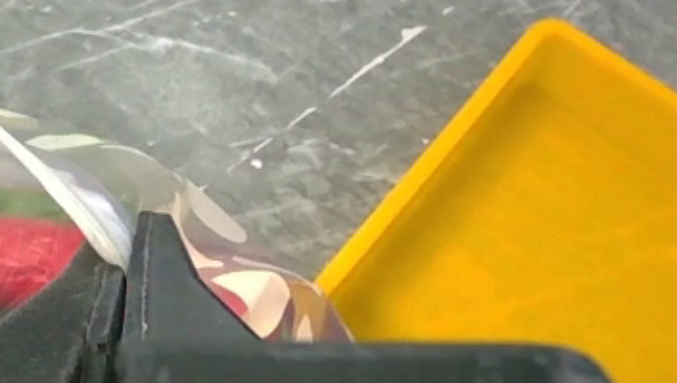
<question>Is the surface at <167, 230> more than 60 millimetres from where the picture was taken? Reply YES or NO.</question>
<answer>YES</answer>
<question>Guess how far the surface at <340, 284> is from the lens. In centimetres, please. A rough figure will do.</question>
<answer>50</answer>
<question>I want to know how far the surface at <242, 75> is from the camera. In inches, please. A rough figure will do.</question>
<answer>24</answer>
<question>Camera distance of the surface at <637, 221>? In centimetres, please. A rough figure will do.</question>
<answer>61</answer>
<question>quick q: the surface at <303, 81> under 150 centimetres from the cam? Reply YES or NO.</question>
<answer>YES</answer>
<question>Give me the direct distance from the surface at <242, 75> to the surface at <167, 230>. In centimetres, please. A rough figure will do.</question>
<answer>50</answer>
